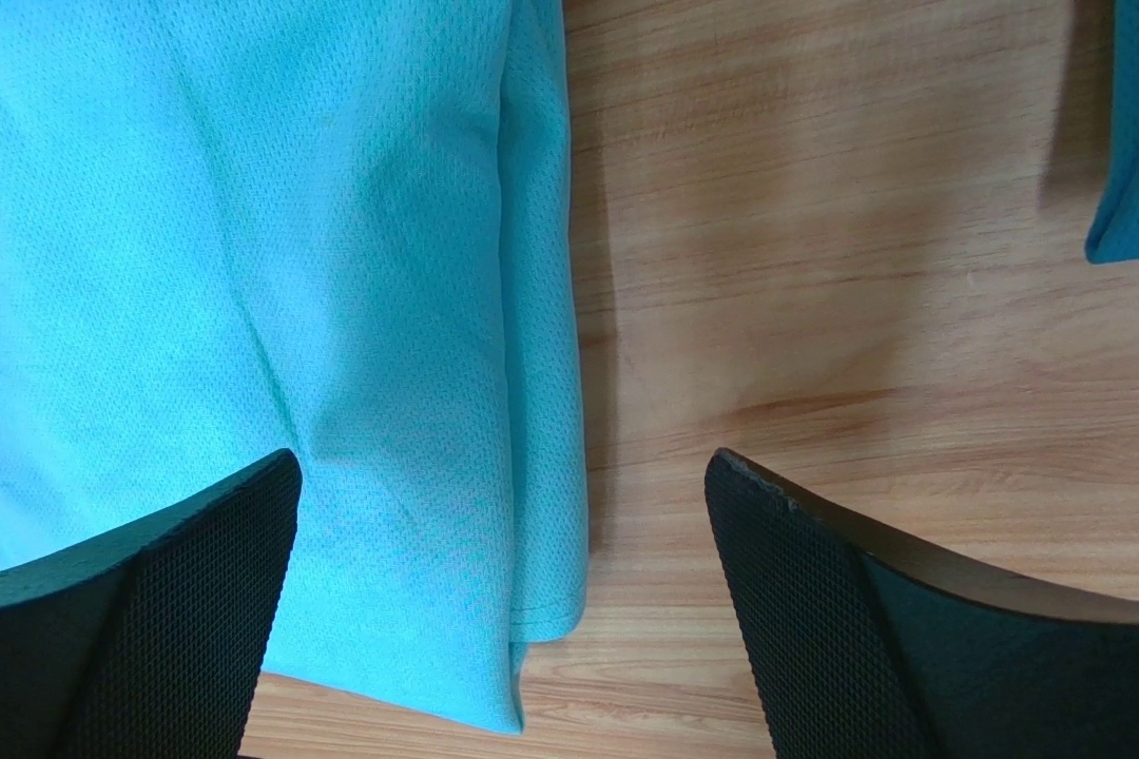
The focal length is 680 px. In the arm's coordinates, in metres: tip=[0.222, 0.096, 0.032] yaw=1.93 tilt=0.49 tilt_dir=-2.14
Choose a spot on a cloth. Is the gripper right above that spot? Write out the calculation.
Cloth: pixel (206, 209)
Going straight down, the gripper lands at: (506, 455)
Error right in the picture ≈ -0.066 m
Error up in the picture ≈ 0.051 m
Picture right, in the arm's axes = (cos(yaw), sin(yaw)) = (cos(1.93), sin(1.93)) = (-0.352, 0.936)
Picture up, in the arm's axes = (-sin(yaw), cos(yaw)) = (-0.936, -0.352)
Move = error right × picture right + error up × picture up = -0.066 × (-0.352, 0.936) + 0.051 × (-0.936, -0.352) = (-0.025, -0.080) m
Goal = tip + move = (0.222, 0.096) + (-0.025, -0.080) = (0.197, 0.016) m
Distance to move = √((-0.025)² + (-0.080)²) = 0.084 m
Lined up (within 0.02 m)? 0.084 ≥ 0.02, so no
